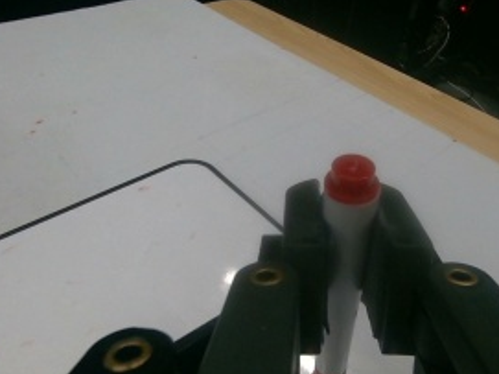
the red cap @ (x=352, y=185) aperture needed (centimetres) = 1
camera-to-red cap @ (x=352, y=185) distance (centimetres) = 8
